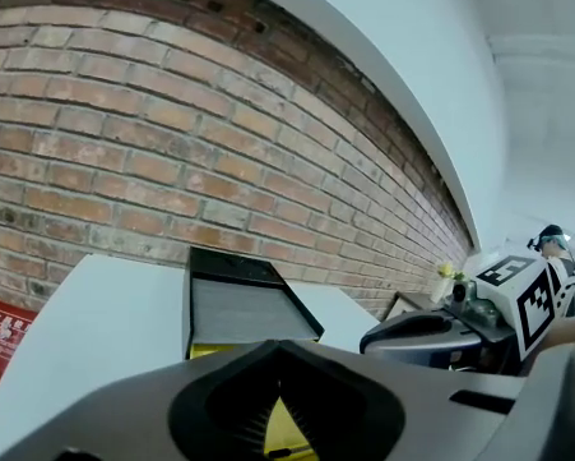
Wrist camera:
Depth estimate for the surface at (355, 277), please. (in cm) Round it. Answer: That's 79cm.
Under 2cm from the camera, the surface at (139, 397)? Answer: No
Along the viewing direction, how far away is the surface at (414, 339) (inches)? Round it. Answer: 5in, roughly.
